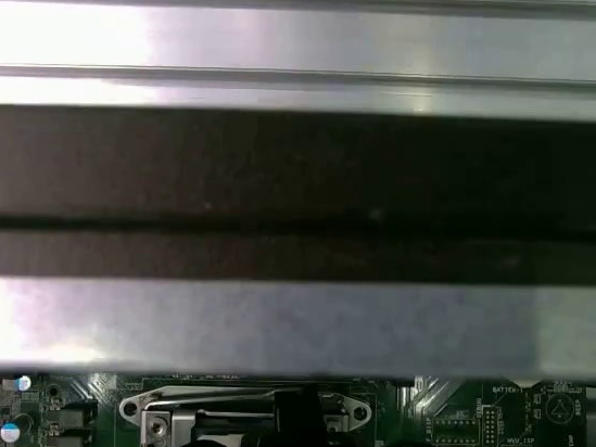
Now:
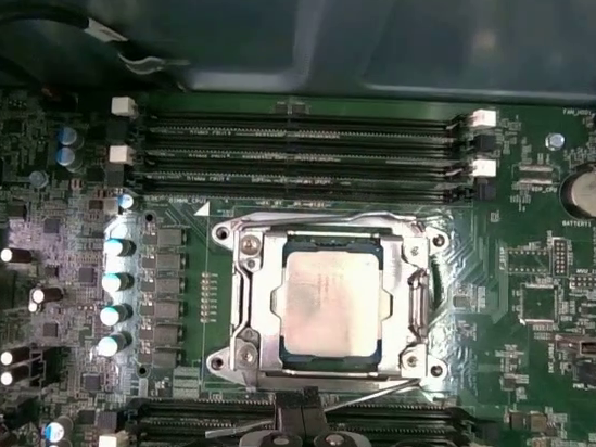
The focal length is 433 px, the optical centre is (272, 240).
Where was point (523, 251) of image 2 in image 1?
[451, 420]
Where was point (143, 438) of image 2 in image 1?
out of view
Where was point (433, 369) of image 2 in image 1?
out of view
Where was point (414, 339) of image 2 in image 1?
out of view
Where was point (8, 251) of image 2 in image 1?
out of view
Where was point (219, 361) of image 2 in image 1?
out of view
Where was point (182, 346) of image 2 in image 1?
out of view
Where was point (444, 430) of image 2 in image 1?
out of view
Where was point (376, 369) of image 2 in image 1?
out of view
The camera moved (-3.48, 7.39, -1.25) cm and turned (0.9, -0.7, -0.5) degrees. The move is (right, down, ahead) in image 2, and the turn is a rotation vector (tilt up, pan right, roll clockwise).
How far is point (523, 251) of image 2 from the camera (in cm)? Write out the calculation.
Same point in image 1: (451, 420)
Lens distortion: small
With the camera's turn undone = (451, 420) rotated by (-0.9, 0.7, 0.5) degrees = (457, 431)
Parallax in y = 431 - 251 = 180 px
Pixels from centre = 431 - 240 = 191 px
Depth = (focal length * move down - pixels from centre * move ahead) / parallax = (433 * 7.39 - 191 * (-1.25)) / 180 = (3199.87 - (-238.75)) / 180 = 3438.62 / 180 = 19.1 cm
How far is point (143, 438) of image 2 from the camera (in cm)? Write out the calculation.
Same point in image 1: out of view, so can't triangulate
Estimated depth ≈ 17.8 cm
